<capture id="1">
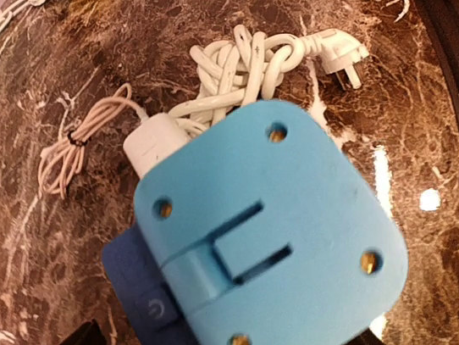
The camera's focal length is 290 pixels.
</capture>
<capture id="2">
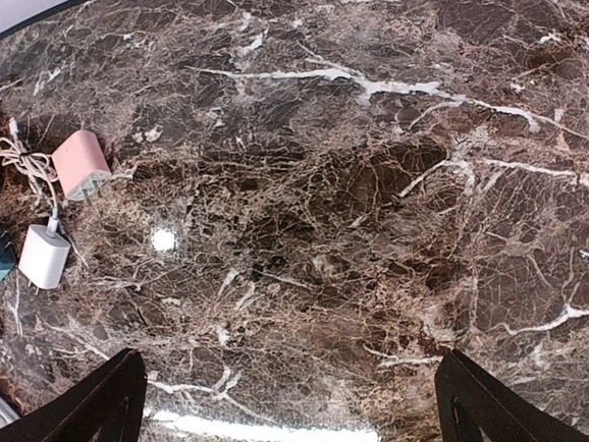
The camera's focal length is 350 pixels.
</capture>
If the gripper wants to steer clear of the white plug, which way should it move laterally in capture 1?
right

